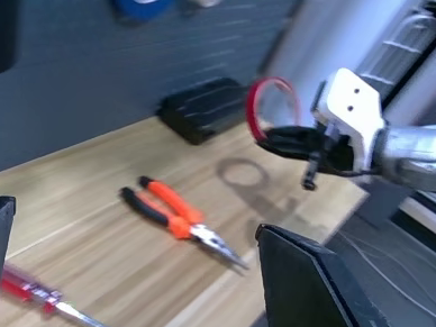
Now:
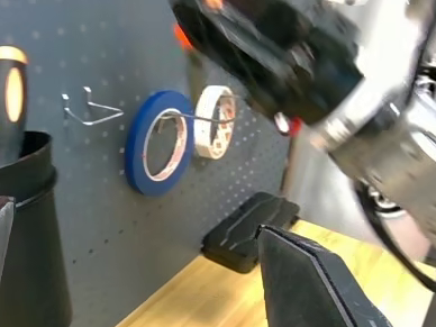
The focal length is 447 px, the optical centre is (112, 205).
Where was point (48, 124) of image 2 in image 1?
out of view
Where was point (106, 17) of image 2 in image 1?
out of view
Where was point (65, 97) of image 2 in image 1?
out of view
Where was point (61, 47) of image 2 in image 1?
out of view
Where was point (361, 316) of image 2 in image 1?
on the gripper
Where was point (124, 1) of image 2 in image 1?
out of view
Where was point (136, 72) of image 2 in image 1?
out of view
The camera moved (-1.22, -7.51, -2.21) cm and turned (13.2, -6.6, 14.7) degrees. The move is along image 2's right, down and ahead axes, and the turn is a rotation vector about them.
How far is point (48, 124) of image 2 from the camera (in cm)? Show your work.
In image 1: out of view, so can't triangulate
Depth by eye ≈ 34.0 cm
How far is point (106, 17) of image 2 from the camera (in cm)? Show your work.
In image 1: out of view, so can't triangulate
Depth by eye ≈ 35.7 cm
